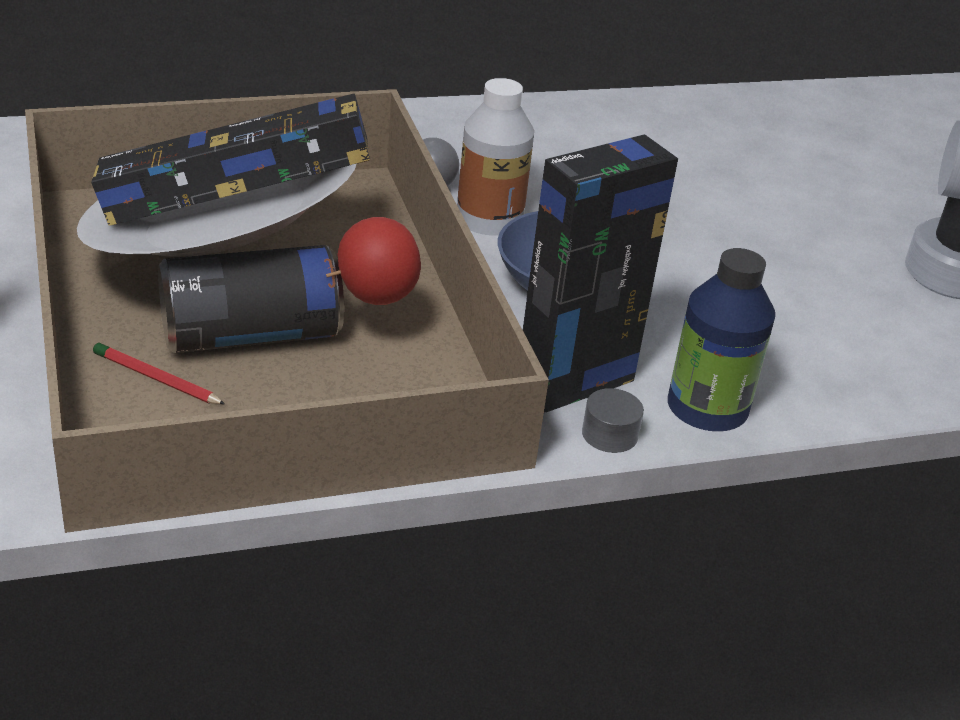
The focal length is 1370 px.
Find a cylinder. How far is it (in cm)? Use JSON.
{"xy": [612, 420], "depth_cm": 91.6}
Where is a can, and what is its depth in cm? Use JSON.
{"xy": [250, 298], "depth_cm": 93.9}
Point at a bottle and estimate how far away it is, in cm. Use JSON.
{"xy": [495, 159], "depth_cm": 108.9}
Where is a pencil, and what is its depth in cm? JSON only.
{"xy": [156, 374], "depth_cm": 93.7}
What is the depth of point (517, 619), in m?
1.678
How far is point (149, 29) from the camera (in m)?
2.886
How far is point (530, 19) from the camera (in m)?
3.099
